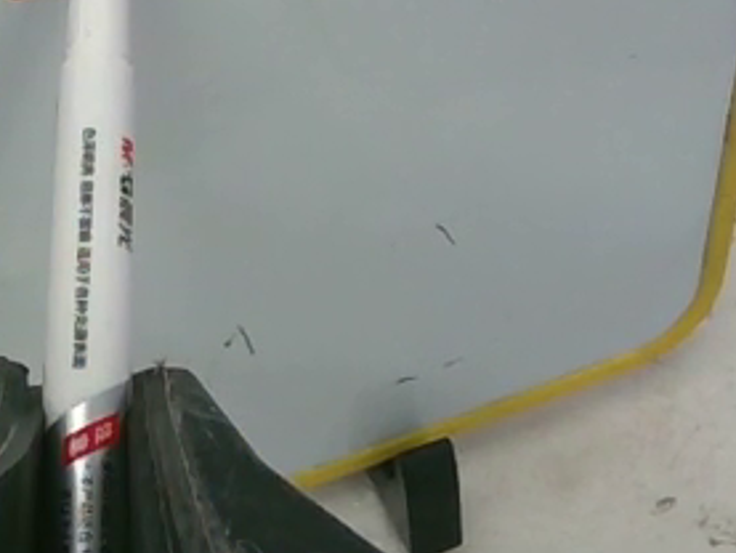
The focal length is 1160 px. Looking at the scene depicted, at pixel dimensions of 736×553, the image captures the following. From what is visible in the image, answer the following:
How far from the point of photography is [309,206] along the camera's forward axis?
20.3 centimetres

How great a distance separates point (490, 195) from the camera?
217 mm

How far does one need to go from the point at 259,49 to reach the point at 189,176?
0.025 meters

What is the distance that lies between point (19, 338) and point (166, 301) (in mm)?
27

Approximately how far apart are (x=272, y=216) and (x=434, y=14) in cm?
4.3

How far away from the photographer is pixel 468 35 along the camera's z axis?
0.626 feet

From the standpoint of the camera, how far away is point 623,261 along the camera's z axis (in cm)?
24.6

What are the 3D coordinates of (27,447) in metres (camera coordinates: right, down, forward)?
(-0.033, 0.017, 0.109)

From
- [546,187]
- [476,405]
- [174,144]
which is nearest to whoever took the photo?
[174,144]

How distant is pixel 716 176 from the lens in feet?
0.785

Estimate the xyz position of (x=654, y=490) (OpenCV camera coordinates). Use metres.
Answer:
(0.067, 0.052, 0.304)

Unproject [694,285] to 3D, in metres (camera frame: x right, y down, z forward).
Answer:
(0.066, 0.002, 0.264)

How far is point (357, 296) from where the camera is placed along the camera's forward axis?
223 mm

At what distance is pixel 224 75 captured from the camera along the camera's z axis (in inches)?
6.99

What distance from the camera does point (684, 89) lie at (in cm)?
21.8

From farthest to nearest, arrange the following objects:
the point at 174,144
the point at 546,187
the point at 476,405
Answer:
the point at 476,405, the point at 546,187, the point at 174,144

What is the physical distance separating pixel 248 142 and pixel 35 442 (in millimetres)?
82

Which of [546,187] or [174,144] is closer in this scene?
[174,144]

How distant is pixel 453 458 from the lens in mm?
275

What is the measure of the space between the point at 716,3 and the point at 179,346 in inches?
4.28

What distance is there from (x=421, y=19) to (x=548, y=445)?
149 millimetres

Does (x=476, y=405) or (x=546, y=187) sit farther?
(x=476, y=405)
